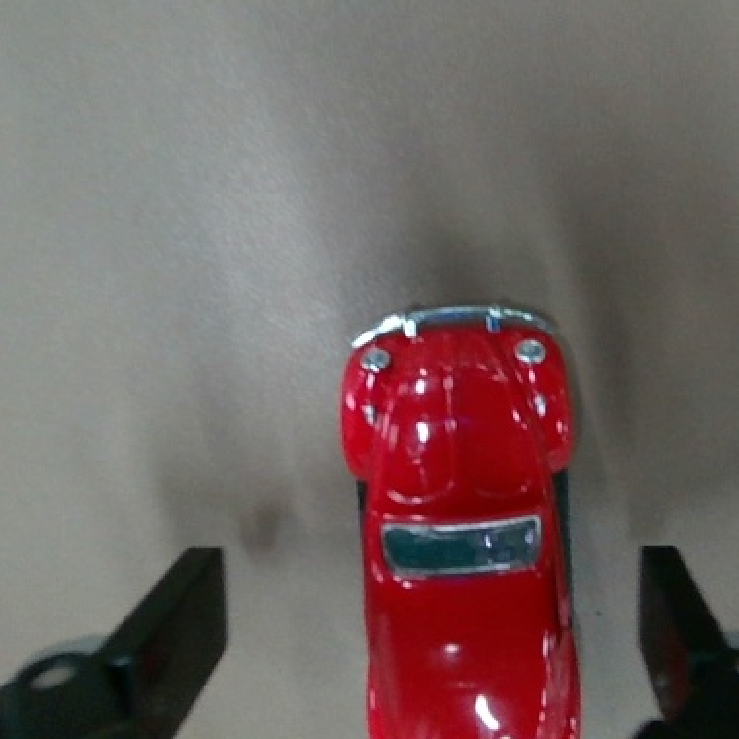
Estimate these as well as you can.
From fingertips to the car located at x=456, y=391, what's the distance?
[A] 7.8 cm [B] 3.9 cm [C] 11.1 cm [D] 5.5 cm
[D]

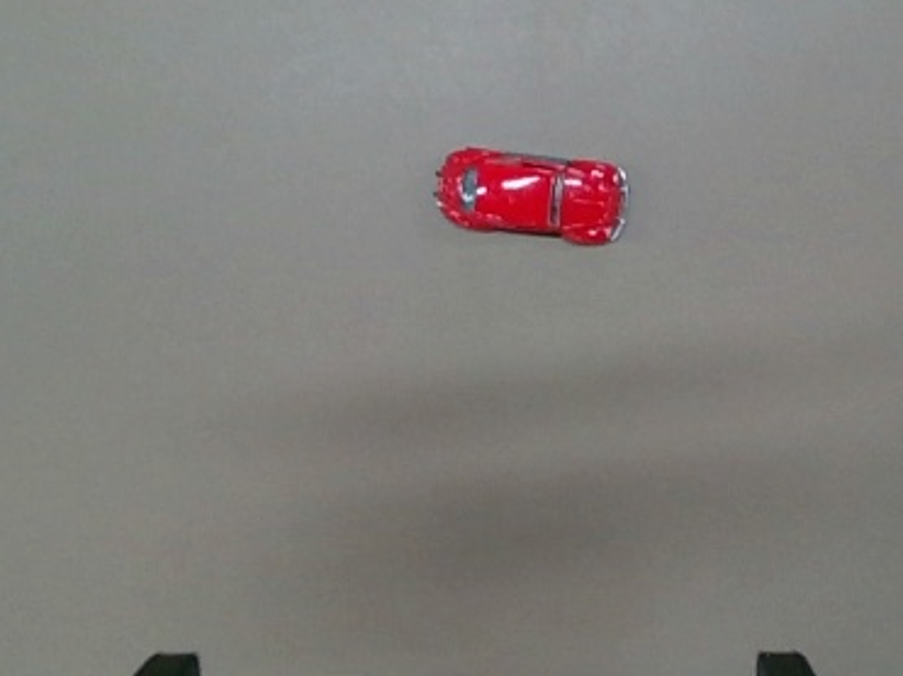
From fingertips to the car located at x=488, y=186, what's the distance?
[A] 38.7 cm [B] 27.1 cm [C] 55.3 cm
[A]

